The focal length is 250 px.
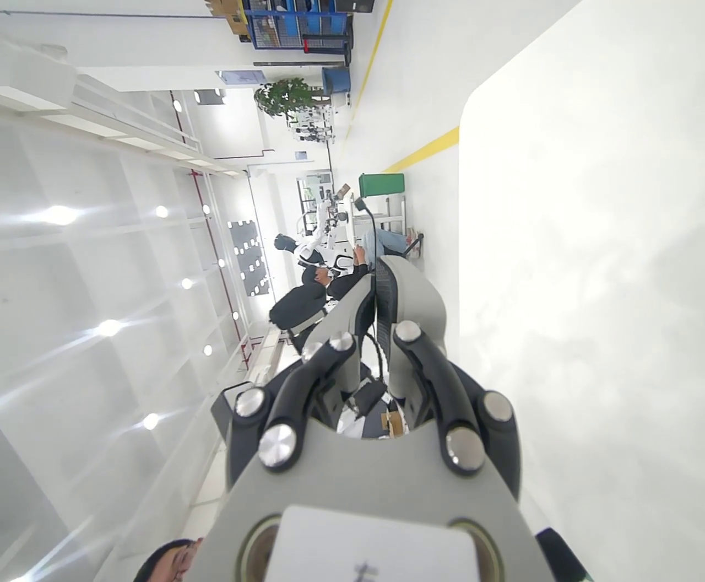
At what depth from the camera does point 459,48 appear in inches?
57.81

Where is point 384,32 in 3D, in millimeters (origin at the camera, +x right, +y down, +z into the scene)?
(115, -2551, 2620)

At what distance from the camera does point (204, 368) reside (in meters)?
6.30

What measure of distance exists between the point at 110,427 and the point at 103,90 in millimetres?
6075

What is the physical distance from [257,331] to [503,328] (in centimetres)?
839.7

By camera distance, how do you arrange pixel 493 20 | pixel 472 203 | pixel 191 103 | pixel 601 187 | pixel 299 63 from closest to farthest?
1. pixel 601 187
2. pixel 472 203
3. pixel 493 20
4. pixel 299 63
5. pixel 191 103

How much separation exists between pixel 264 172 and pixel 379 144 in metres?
4.86

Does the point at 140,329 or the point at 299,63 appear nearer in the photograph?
the point at 299,63

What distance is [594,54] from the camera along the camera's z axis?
0.21 m

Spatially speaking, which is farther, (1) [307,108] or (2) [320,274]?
(1) [307,108]

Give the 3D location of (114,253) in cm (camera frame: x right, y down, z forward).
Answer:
(-497.0, -35.2, 471.4)

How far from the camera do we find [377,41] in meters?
2.88

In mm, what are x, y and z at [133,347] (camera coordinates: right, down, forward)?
(-4719, 1481, 4835)

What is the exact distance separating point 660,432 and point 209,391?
26.679ft

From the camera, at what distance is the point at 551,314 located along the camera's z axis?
0.29 meters

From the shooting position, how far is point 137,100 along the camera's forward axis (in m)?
5.20

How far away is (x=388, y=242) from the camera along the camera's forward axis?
228.2cm

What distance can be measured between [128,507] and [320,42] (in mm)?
8796

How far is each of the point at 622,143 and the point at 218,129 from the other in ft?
27.79

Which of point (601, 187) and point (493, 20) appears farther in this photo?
point (493, 20)

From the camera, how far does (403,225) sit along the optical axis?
272.7 centimetres

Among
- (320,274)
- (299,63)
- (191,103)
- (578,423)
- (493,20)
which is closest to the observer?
(578,423)

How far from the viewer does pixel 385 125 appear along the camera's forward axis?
3.00m
